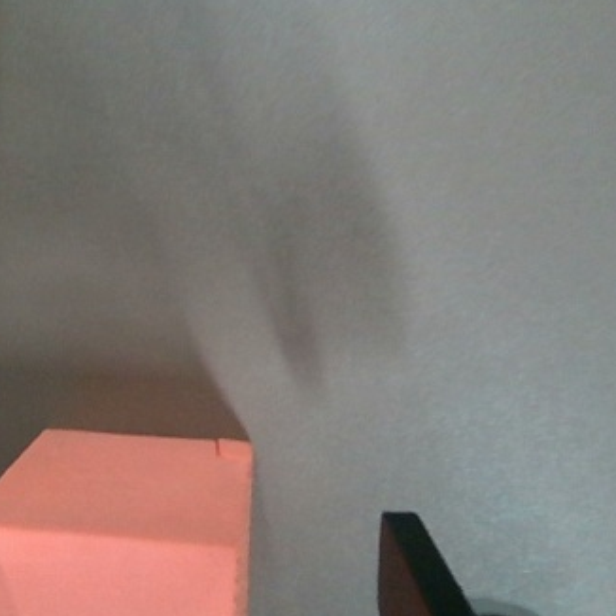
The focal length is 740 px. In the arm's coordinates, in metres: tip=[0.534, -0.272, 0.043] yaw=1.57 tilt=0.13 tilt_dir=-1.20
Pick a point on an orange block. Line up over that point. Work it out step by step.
Orange block: pixel (102, 556)
Going straight down, the gripper lands at: (166, 549)
Offset right in the image: about -0.010 m
Offset up in the image: about 0.007 m
Image right, in the arm's axes = (cos(yaw), sin(yaw)) = (cos(1.57), sin(1.57)) = (0.001, 1.000)
Image up, in the arm's axes = (-sin(yaw), cos(yaw)) = (-1.000, 0.001)
Move = offset right * image right + offset up * image up = -0.010 * (0.001, 1.000) + 0.007 * (-1.000, 0.001) = (-0.007, -0.010) m
Goal = tip + move = (0.534, -0.272) + (-0.007, -0.010) = (0.527, -0.282) m
Length of the move = sqrt((-0.007)^2 + (-0.010)^2) = 0.012 m
Lined up before the move (within 0.02 m)? 0.012 < 0.02, so yes
